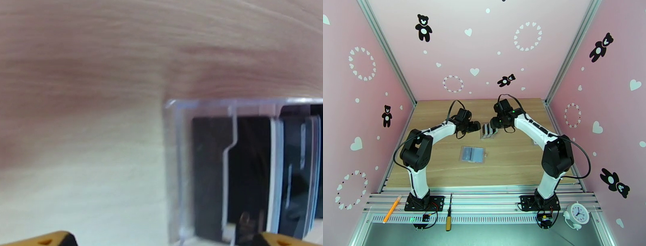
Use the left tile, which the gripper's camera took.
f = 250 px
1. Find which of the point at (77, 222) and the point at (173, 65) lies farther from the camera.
I think the point at (173, 65).
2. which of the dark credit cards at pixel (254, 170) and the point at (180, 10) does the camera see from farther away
My answer is the point at (180, 10).
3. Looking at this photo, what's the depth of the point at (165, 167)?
The camera is 6.4 inches from the point at (165, 167).
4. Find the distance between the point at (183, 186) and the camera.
About 6.6 inches.
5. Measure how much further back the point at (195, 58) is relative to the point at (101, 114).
About 1.2 inches further away.
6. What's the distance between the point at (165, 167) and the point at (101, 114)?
2.1 inches or so.
